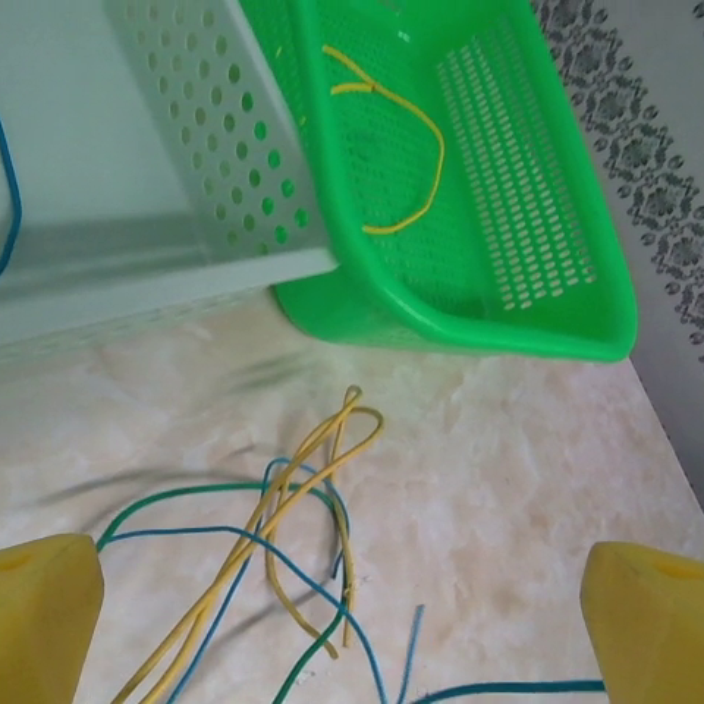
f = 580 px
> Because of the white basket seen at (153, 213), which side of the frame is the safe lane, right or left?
Right
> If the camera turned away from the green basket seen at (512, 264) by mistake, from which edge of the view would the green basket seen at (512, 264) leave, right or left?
Right
